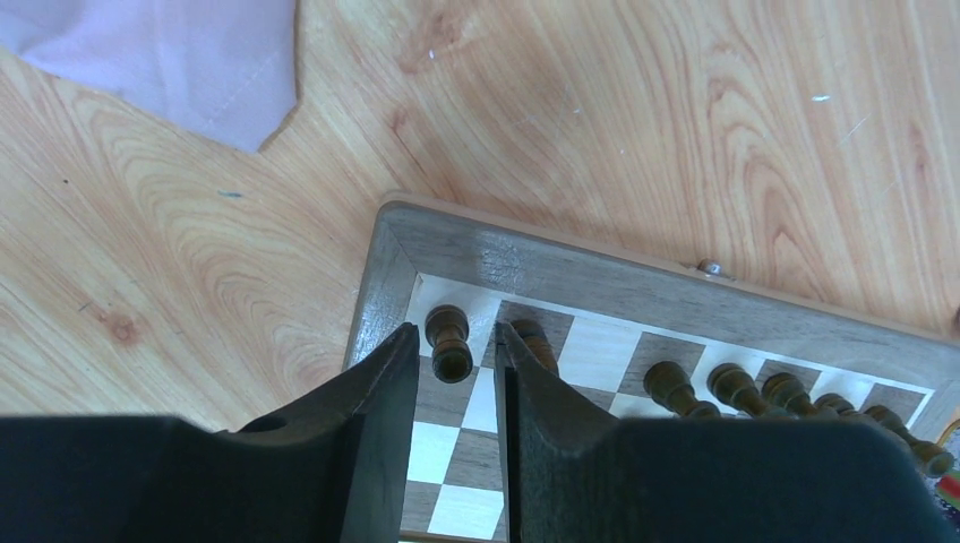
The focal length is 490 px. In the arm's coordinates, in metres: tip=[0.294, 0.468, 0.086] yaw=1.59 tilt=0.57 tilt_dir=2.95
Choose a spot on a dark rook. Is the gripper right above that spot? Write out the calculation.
Dark rook: at (450, 343)
Spot straight below the gripper: (447, 292)
Gap right in the image ≈ -0.001 m
Gap up in the image ≈ -0.009 m
Image right, in the arm's axes = (cos(yaw), sin(yaw)) = (cos(1.59), sin(1.59)) = (-0.019, 1.000)
Image up, in the arm's axes = (-sin(yaw), cos(yaw)) = (-1.000, -0.019)
Move = gap right × image right + gap up × image up = -0.001 × (-0.019, 1.000) + (-0.009) × (-1.000, -0.019) = (0.009, -0.001) m
Goal = tip + move = (0.294, 0.468) + (0.009, -0.001) = (0.303, 0.467) m
Distance to move = √(0.009² + (-0.001)²) = 0.009 m
Lined up (within 0.02 m)? 0.009 < 0.02, so yes
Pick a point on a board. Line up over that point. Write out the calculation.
Board: at (510, 255)
Spot straight below the gripper: (447, 292)
Gap right in the image ≈ 0.023 m
Gap up in the image ≈ 0.014 m
Image right, in the arm's axes = (cos(yaw), sin(yaw)) = (cos(1.59), sin(1.59)) = (-0.019, 1.000)
Image up, in the arm's axes = (-sin(yaw), cos(yaw)) = (-1.000, -0.019)
Move = gap right × image right + gap up × image up = 0.023 × (-0.019, 1.000) + 0.014 × (-1.000, -0.019) = (-0.014, 0.023) m
Goal = tip + move = (0.294, 0.468) + (-0.014, 0.023) = (0.280, 0.491) m
Distance to move = √((-0.014)² + 0.023²) = 0.027 m
Lined up to begin with (within 0.02 m)? 0.027 ≥ 0.02, so no
